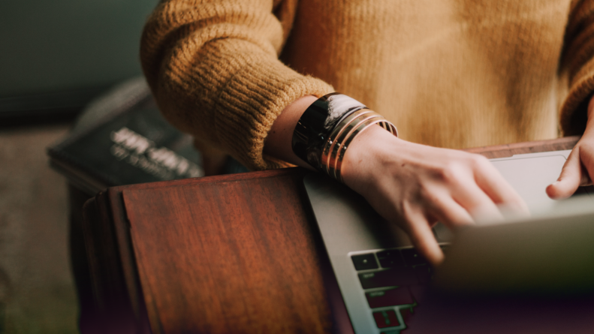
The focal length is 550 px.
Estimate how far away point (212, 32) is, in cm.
48.4
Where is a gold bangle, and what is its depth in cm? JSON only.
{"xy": [347, 138], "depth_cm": 41.4}
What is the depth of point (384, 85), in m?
0.629
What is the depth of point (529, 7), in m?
0.626
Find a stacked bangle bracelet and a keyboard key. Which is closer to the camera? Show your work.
Stacked bangle bracelet: pixel (333, 131), depth ≈ 41.6 cm
Keyboard key: pixel (389, 278), depth ≈ 35.4 cm
Compare the depths: 35.4 < 41.6
Answer: keyboard key
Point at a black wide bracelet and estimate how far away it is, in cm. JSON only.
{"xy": [321, 125], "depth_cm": 42.1}
